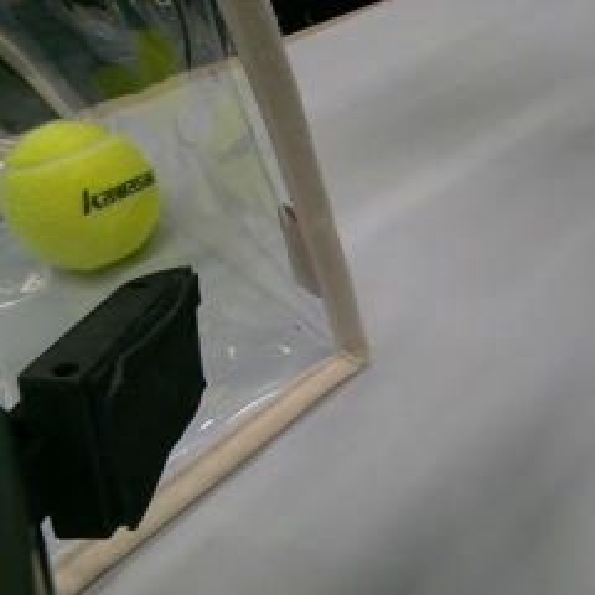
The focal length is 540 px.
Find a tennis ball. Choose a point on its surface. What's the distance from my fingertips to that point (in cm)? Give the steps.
Where the fingertips would meet: pixel (415, 328), depth ≈ 11.2 cm
Tennis ball: pixel (75, 179), depth ≈ 22.2 cm
Ahead = object depth - fingertip depth = 22.2 - 11.2 = 11.0 cm
Right of the fingertips ≈ -13.1 cm
Down from the fingertips ≈ -5.5 cm
Straight-line distance = √(ahead² + right² + down²) = √(11.0² + (-13.1)² + (-5.5)²) = 18.0 cm
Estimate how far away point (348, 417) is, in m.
0.180
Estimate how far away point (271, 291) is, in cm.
23.3
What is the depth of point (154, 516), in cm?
15.7
